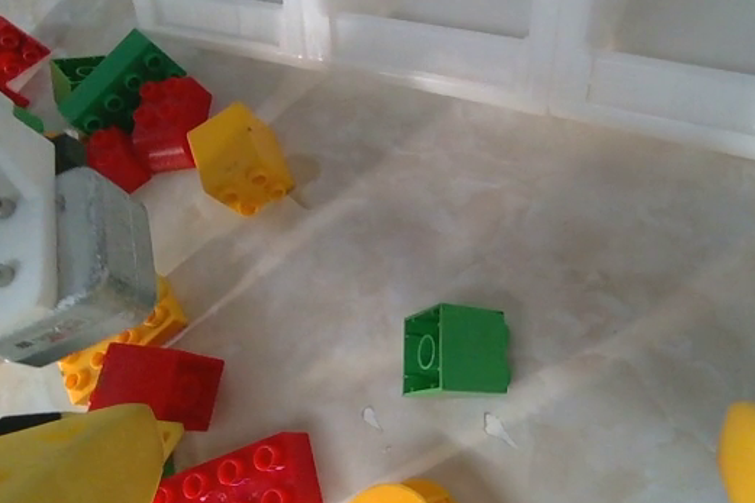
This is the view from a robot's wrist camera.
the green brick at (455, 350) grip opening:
4.2 centimetres
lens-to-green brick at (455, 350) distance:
20.7 centimetres
